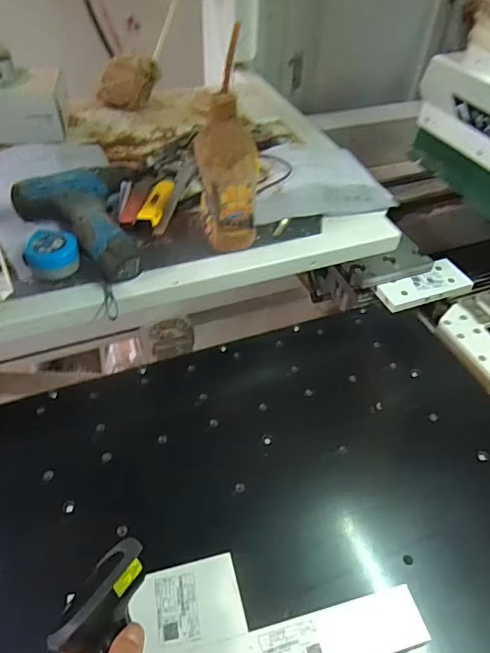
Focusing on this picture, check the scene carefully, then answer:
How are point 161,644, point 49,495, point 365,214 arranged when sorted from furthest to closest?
1. point 365,214
2. point 49,495
3. point 161,644

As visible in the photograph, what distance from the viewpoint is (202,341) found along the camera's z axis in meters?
1.111

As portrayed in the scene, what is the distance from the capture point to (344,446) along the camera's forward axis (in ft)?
1.999

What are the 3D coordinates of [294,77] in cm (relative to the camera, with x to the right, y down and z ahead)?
(15.5, -77.7, 146.6)

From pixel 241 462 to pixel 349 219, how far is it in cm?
40.1

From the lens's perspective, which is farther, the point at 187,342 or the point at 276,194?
the point at 187,342

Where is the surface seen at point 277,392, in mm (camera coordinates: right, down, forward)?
(46, 94, 663)

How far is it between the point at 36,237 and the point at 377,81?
137.9cm

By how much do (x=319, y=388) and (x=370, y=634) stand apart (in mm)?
302

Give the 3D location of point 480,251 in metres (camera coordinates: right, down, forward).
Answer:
(0.610, -0.194, 1.220)

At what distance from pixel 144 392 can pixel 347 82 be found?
1.332 m

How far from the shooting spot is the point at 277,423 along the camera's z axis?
0.635 m

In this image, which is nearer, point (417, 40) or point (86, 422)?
point (86, 422)

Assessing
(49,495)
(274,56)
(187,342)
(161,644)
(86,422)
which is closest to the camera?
(161,644)

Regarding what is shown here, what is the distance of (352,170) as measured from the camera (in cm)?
83.2

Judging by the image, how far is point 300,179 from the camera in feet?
2.567

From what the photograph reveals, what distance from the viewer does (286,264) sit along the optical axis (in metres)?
0.666

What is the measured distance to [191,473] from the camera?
0.589 metres

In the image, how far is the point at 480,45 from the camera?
0.661 m

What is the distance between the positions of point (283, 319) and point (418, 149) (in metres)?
0.487

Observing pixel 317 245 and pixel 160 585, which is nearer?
pixel 160 585

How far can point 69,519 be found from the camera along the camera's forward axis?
54.0 centimetres

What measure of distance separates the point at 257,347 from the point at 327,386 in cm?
12.3
